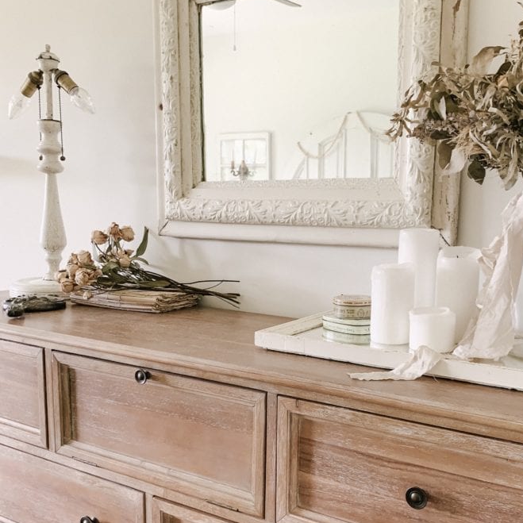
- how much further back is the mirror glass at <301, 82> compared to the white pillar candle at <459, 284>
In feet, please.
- The mirror glass at <301, 82> is 1.0 ft farther back.
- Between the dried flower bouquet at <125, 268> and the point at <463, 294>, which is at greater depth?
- The dried flower bouquet at <125, 268> is further.
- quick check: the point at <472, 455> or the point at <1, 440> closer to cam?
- The point at <472, 455>.
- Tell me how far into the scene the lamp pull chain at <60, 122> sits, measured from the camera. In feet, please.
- It's 6.9 ft away.
